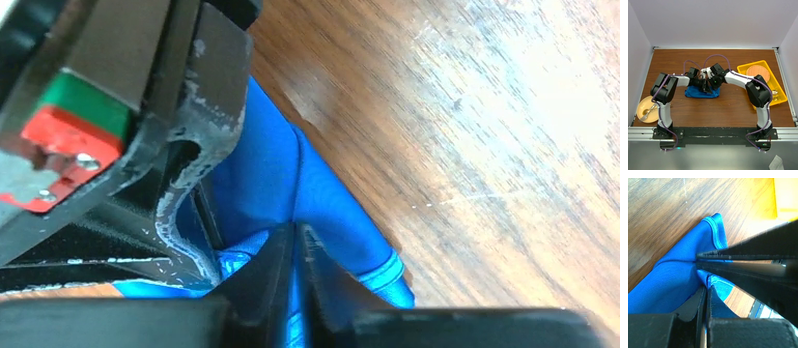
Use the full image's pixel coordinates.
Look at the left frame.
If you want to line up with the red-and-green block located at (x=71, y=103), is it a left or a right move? left
